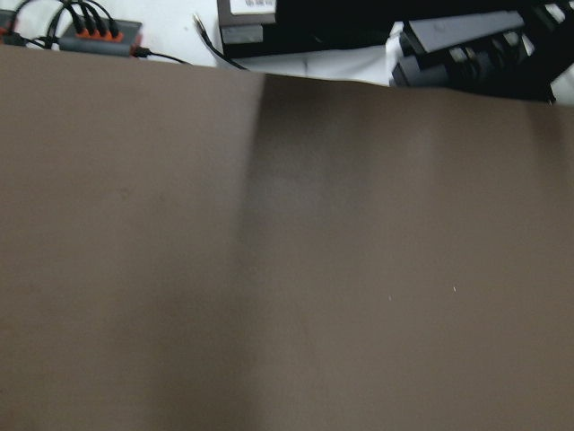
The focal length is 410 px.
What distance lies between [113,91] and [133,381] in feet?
0.956

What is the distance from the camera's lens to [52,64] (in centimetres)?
44.4

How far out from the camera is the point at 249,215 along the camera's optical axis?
412 millimetres

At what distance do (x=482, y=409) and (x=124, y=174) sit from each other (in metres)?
0.407

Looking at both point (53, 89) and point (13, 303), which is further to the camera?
point (53, 89)

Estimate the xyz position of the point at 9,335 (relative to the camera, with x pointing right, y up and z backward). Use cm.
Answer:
(-25.3, -11.0, -37.5)

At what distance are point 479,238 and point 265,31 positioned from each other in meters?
0.353

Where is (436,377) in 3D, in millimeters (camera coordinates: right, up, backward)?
(137, -151, -383)

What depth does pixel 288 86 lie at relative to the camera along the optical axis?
450 millimetres

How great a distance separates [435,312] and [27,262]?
15.38 inches

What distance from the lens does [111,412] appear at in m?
0.364

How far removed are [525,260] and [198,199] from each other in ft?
1.088

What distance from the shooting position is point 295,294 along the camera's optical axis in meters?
0.395

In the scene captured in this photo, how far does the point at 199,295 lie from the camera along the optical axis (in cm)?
39.1

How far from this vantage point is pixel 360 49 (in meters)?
0.585

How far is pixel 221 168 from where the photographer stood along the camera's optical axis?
423 millimetres

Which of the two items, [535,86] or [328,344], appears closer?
[328,344]

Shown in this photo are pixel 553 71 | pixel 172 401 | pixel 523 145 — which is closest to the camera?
pixel 172 401

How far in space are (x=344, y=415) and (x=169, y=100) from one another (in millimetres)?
356

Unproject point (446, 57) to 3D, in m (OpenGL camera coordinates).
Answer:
(0.181, 0.180, -0.476)

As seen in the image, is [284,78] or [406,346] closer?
[406,346]

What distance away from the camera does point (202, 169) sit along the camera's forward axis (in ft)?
1.384

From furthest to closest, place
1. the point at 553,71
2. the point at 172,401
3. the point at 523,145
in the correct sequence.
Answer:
1. the point at 553,71
2. the point at 523,145
3. the point at 172,401
